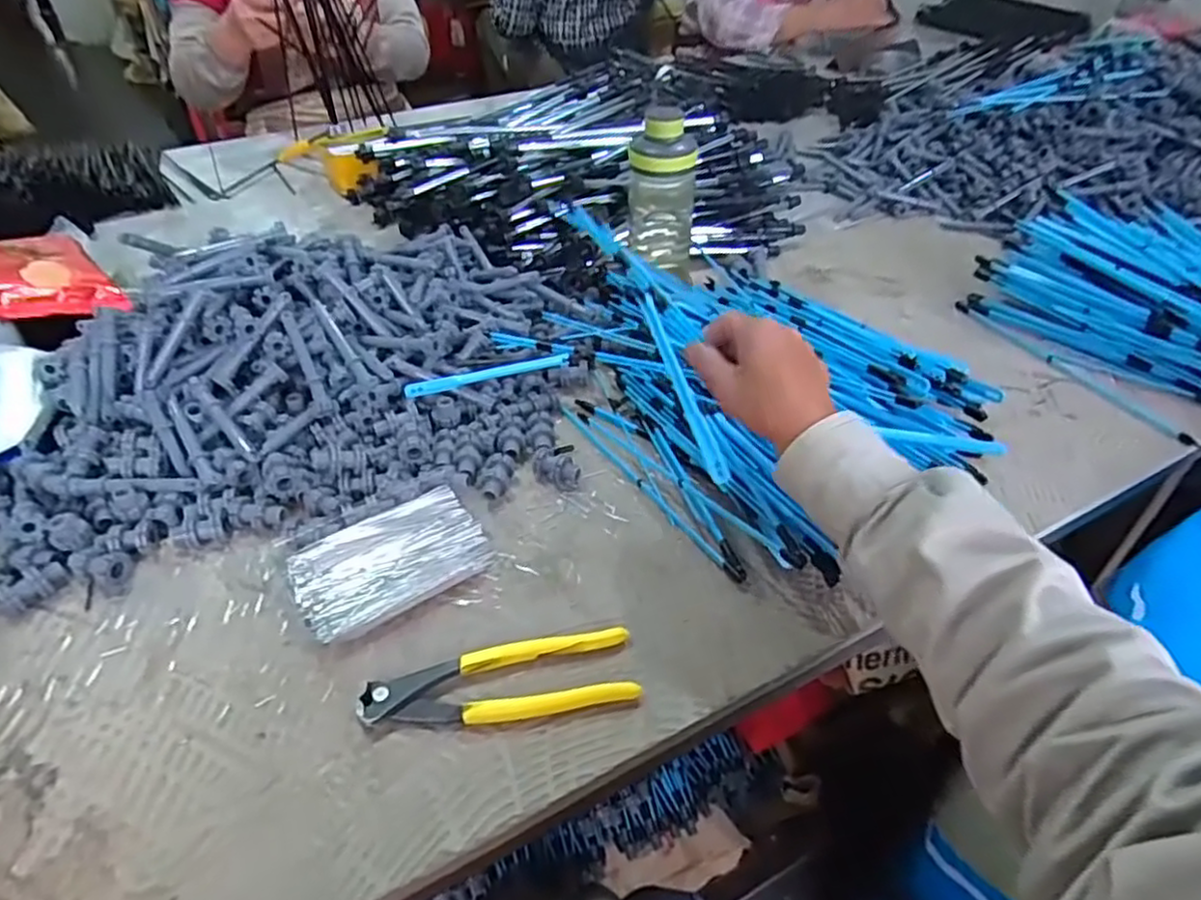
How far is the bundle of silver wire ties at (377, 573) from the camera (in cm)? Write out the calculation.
Opposite edges: (298, 610), (477, 520)
Actual span across the view ≈ 14.4 cm
Apparent span = √((477 − 298)² + (610 − 520)²) = 200 px
Focal length ≈ 700 px
Depth = focal length × actual span ÷ apparent span = 700 × 14.4 ÷ 200 = 50.4 cm
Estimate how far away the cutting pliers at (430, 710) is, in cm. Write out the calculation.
Opposite edges: (365, 691), (626, 644)
Actual span across the view ≈ 16.4 cm
Apparent span = √((626 − 365)² + (691 − 644)²) = 265 px
Depth = focal length × actual span ÷ apparent span = 700 × 16.4 ÷ 265 = 43.3 cm
